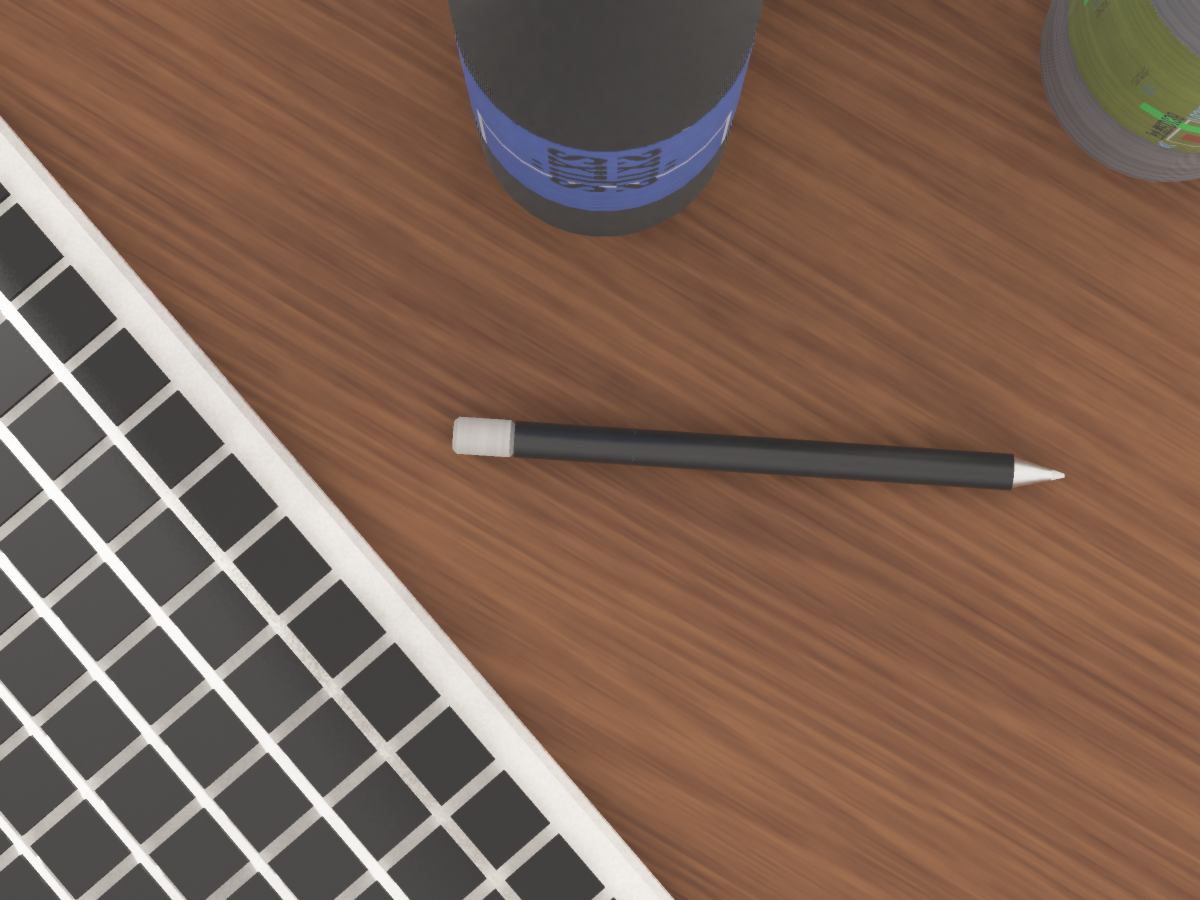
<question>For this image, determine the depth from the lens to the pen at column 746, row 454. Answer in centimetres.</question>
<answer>around 64.2 cm</answer>
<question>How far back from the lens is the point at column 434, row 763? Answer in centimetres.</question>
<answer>around 62.9 cm</answer>
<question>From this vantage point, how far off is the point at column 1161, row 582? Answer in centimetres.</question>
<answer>around 64.9 cm</answer>
